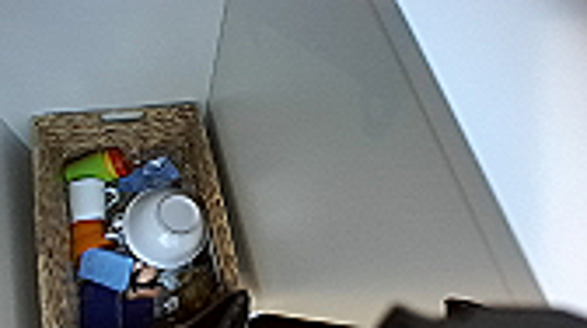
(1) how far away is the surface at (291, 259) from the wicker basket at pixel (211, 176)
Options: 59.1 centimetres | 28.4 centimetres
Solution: 28.4 centimetres
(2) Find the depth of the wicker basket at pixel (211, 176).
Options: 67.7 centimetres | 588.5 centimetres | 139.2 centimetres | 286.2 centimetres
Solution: 67.7 centimetres
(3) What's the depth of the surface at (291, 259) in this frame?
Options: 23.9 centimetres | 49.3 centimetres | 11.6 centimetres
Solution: 49.3 centimetres
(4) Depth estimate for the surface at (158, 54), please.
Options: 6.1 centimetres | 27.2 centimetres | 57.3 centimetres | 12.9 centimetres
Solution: 57.3 centimetres
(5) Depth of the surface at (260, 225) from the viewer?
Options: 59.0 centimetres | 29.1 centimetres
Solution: 59.0 centimetres
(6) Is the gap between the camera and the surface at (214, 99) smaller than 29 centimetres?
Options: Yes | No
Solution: No
